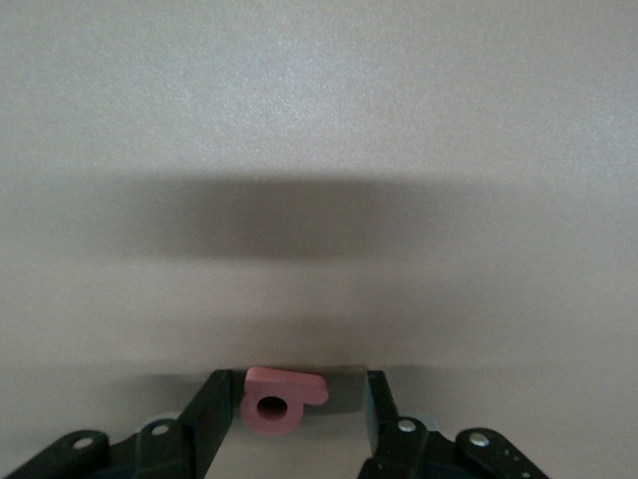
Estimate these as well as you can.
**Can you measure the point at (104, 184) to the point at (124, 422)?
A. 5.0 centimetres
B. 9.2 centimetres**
B.

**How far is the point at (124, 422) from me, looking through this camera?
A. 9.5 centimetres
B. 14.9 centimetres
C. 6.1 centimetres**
B.

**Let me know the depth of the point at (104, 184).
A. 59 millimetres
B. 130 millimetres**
B.

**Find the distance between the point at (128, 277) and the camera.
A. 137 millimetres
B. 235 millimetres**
A.

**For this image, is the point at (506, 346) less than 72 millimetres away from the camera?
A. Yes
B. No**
B.

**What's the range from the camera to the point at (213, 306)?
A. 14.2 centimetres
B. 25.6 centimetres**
A.

